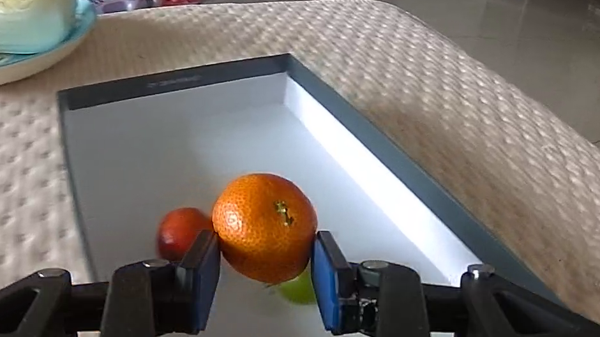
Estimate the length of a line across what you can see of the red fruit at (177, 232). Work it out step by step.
Actual span ≈ 2.9 cm
Opposite edges: (157, 252), (200, 211)
Apparent span = √((200 − 157)² + (252 − 211)²) = 59 px
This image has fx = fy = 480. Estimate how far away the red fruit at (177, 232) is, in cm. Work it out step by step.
Depth = focal length × actual span ÷ apparent span = 480 × 2.9 ÷ 59 = 23.6 cm
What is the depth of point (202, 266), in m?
0.116
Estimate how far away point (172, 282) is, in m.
0.104
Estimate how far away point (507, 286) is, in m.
0.086
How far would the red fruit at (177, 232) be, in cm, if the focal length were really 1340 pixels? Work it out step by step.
Depth = focal length × actual span ÷ apparent span = 1340 × 2.9 ÷ 59 = 65.9 cm
